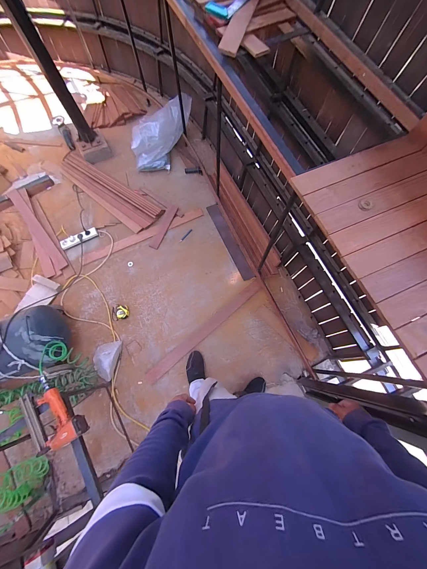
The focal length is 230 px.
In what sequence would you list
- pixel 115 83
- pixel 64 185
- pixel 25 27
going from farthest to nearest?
pixel 115 83, pixel 64 185, pixel 25 27

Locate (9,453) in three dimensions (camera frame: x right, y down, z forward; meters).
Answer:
(-1.016, 0.839, 1.154)

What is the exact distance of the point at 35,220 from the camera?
1.543 m

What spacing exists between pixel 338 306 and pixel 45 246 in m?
1.760

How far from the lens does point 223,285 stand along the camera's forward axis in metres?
1.411

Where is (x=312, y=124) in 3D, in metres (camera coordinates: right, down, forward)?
(0.435, -0.704, 1.021)

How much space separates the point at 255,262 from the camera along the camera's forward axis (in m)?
1.397

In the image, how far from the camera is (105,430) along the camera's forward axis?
46.68 inches

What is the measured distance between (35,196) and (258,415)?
205.4 centimetres

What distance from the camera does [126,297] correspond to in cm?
141.9

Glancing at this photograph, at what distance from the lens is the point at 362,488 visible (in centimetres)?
21.3

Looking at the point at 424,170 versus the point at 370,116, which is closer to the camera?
the point at 424,170

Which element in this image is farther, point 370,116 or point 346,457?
point 370,116

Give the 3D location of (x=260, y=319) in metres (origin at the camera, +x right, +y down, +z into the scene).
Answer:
(0.271, 0.206, 1.352)

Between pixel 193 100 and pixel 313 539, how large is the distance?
2128mm

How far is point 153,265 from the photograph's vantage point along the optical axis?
1475 mm

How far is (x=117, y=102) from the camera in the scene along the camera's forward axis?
1913 millimetres

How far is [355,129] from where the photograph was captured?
2.832ft

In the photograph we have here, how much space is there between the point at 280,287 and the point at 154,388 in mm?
917

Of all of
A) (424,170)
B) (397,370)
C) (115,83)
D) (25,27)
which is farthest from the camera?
(115,83)

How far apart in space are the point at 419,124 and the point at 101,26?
2.544 m

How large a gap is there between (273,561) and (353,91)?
1181 millimetres

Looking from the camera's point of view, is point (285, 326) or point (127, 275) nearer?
point (285, 326)
